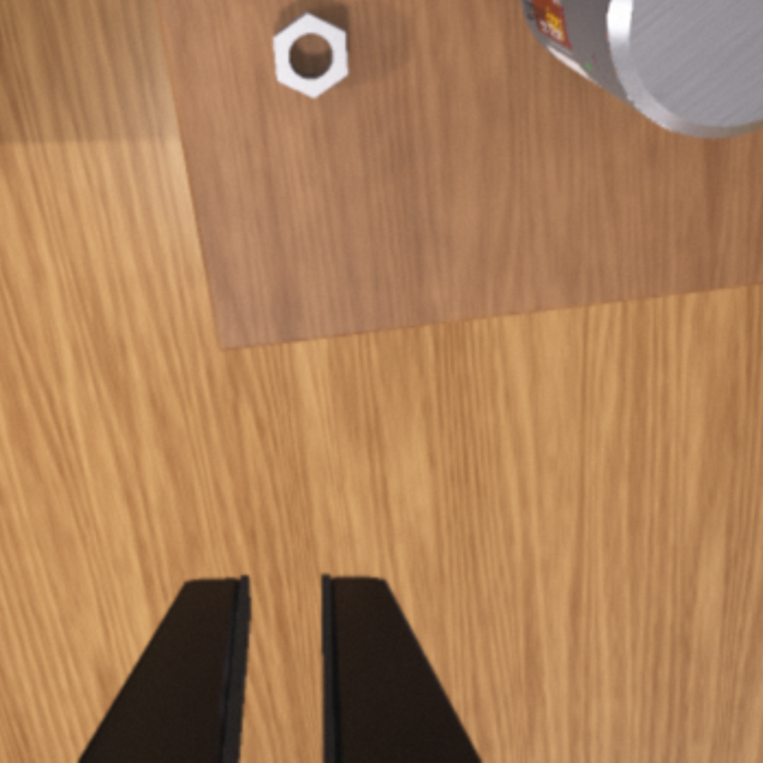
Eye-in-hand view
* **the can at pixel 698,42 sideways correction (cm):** right 10
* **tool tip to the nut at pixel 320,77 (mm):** 274
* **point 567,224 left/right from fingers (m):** right 0.11
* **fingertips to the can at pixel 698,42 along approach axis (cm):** 17
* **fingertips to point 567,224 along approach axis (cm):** 29
